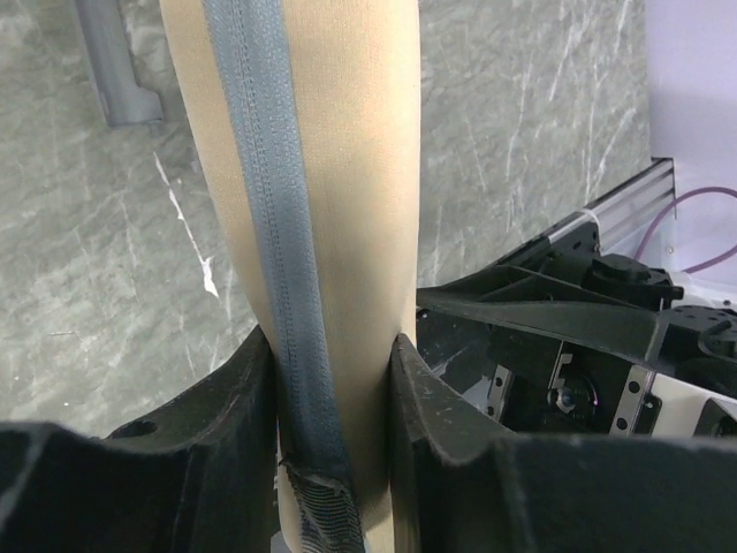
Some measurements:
is the surface at (145, 409) more distant from the lens than the surface at (275, 218)
Format: JSON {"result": true}
is the surface at (564, 365) more distant from the lens than the surface at (223, 116)
Format: JSON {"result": true}
is the surface at (531, 353) more distant from the lens than the surface at (230, 43)
Format: JSON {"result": true}
